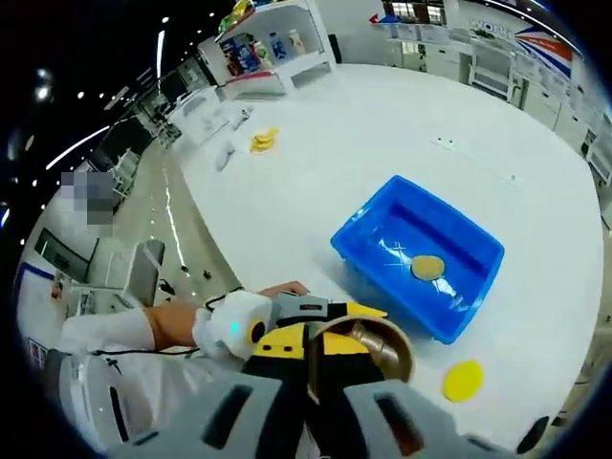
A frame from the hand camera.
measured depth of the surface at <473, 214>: 308 millimetres
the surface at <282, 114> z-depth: 726 millimetres
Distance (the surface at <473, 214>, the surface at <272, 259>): 416 millimetres
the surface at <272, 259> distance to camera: 392 millimetres
